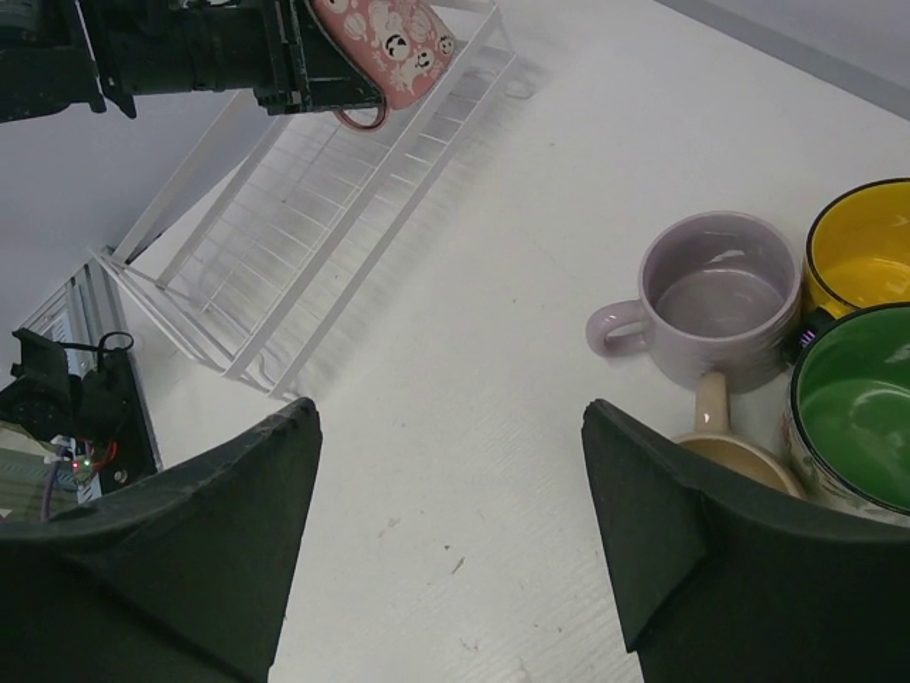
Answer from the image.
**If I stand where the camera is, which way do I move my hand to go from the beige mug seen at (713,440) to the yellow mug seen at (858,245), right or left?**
Right.

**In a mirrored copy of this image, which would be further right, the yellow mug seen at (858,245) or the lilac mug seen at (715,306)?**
The lilac mug.

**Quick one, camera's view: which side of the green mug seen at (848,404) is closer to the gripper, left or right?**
Left.

